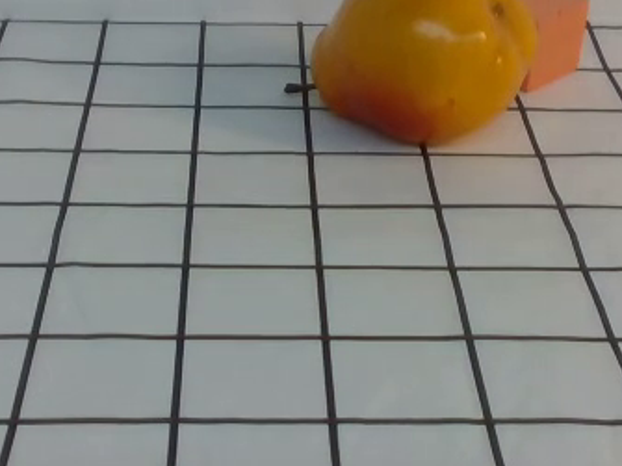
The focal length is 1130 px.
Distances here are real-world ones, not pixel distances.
> how far between the spot at x=132, y=45 and the spot at x=43, y=38
Round it. Tell me briefly.
~0.04 m
> the depth at the spot at x=132, y=45? Round it. Tell me briefly.
Close to 0.52 m.
> ok so the spot at x=90, y=156 and the spot at x=26, y=424, which one is further away from the camera in this shot
Tell me briefly.
The spot at x=90, y=156 is further.
> Can you see whether the spot at x=160, y=138 or the spot at x=21, y=292 is farther from the camera? Tell me briefly.
The farther one is the spot at x=160, y=138.
> Can you tell how far the spot at x=364, y=309 is from the camera? Round it. Tell me briefly.
About 0.37 m.
> How far off is the spot at x=43, y=38 from whoever took this picture? Round it. Tell me briefly.
About 0.52 m.
